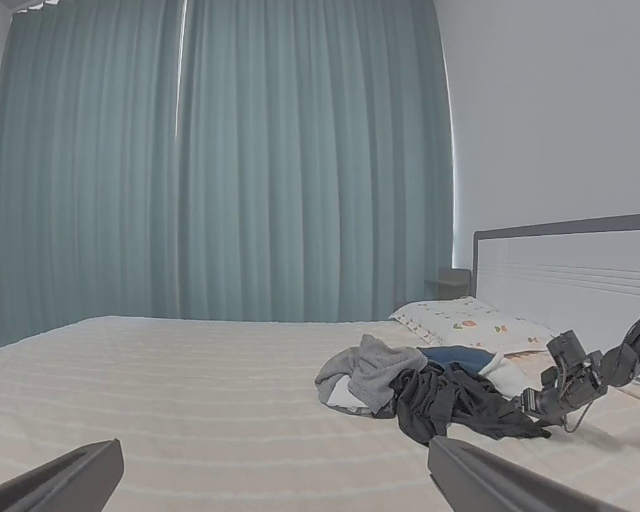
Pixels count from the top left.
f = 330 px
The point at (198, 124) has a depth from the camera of 1.9 m.
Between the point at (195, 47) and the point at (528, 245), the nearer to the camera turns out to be the point at (528, 245).
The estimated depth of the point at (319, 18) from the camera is 1.9 m.
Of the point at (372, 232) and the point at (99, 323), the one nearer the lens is the point at (99, 323).
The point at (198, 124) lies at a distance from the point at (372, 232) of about 1.2 m.
